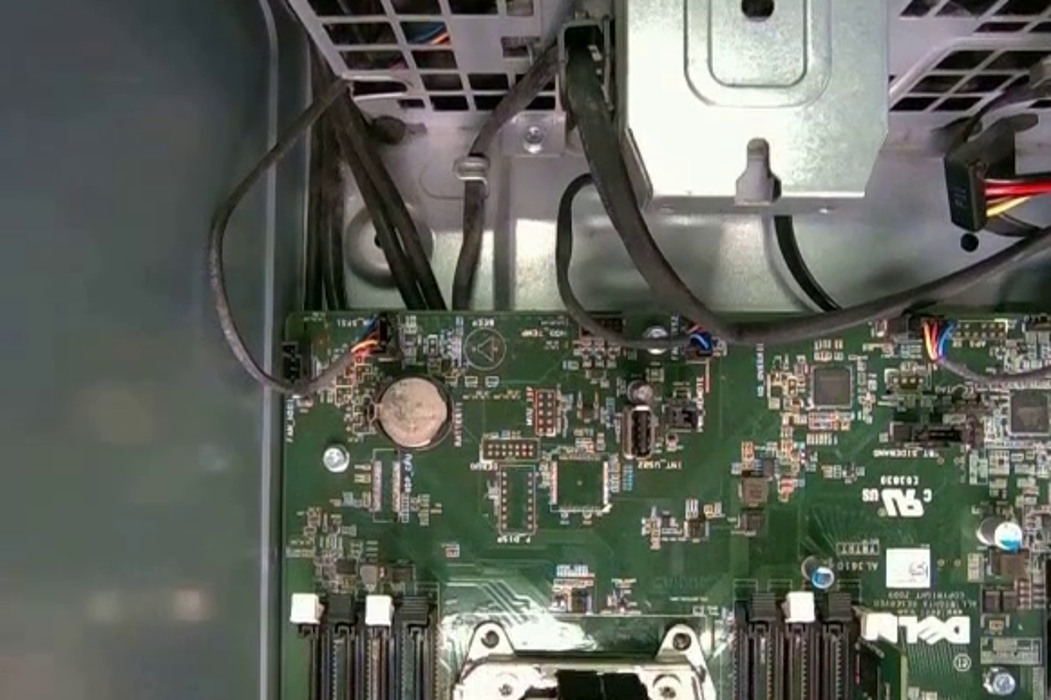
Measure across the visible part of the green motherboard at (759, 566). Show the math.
Physical span ≈ 22.4 cm
Opposite edges: (284, 563), (1048, 569)
Span in pixels = √((1048 − 284)² + (569 − 563)²) = 764 px
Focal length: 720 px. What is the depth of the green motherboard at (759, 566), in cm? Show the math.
Depth = focal length × physical span ÷ span in pixels = 720 × 22.4 ÷ 764 = 21.1 cm
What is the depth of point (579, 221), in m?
0.226
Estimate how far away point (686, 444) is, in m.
0.210
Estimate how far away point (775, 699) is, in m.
0.205
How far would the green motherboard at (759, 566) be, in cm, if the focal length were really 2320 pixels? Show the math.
Depth = focal length × physical span ÷ span in pixels = 2320 × 22.4 ÷ 764 = 68.0 cm
